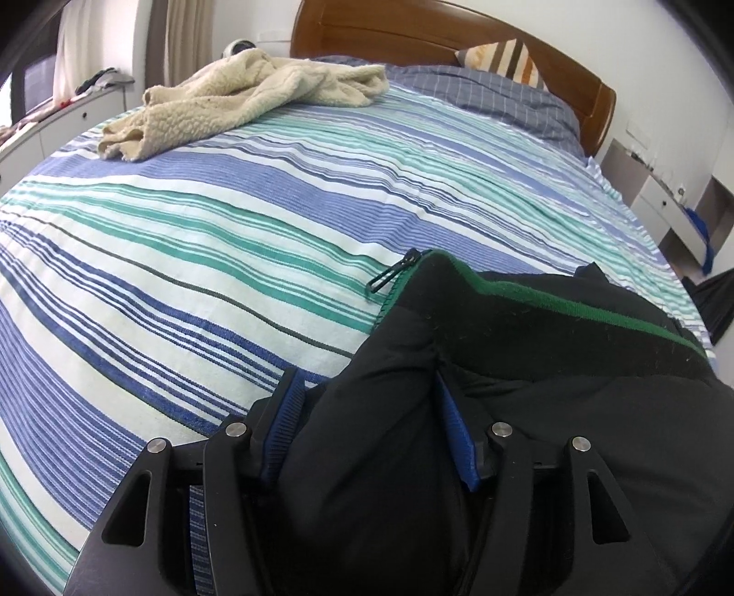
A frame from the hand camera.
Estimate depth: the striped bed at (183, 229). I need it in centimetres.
~13.5 centimetres

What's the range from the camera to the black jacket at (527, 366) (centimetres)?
~11.8 centimetres

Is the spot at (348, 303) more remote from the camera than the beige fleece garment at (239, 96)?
no

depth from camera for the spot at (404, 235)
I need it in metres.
~0.183 metres

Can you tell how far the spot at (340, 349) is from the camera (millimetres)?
~117 millimetres

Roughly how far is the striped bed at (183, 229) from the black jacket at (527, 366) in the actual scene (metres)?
~0.196 metres

